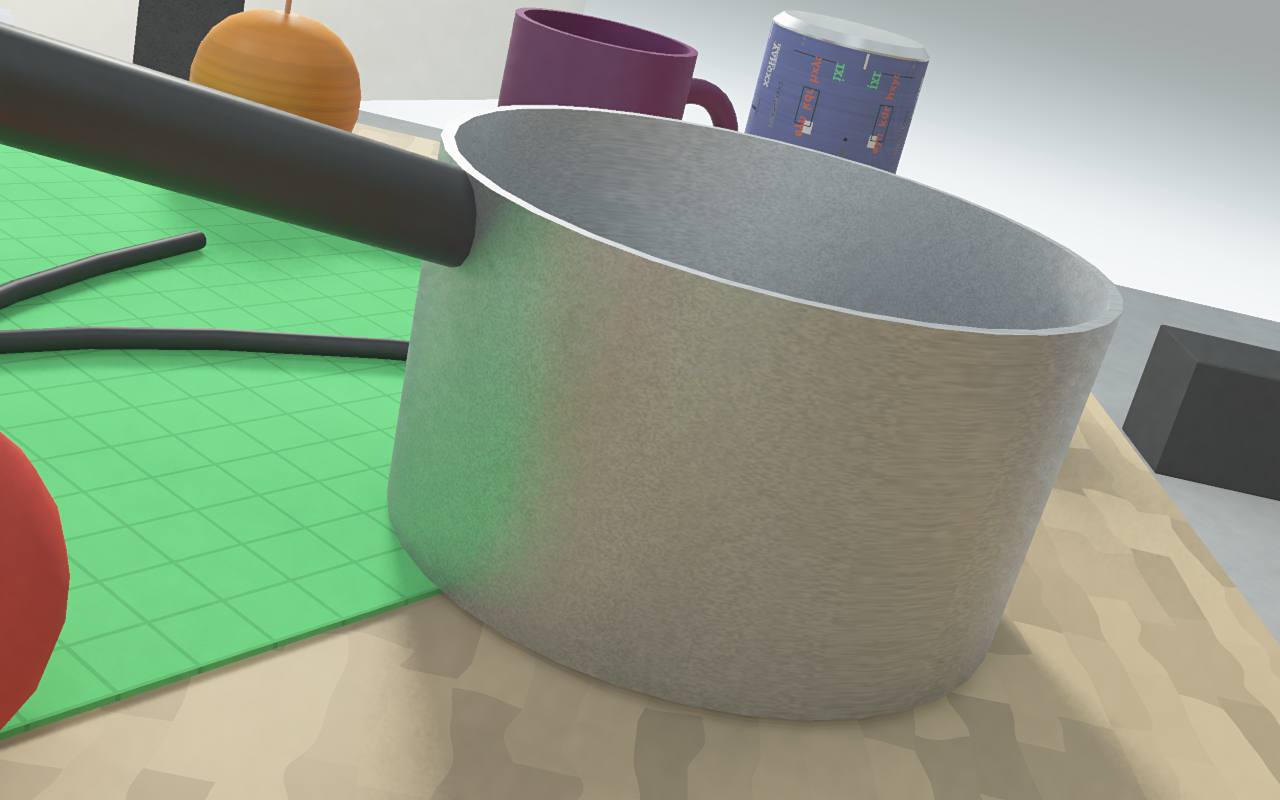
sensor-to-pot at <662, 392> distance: 301 mm
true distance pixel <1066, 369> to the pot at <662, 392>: 90 mm
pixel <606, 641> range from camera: 323 mm
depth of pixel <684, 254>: 455 mm
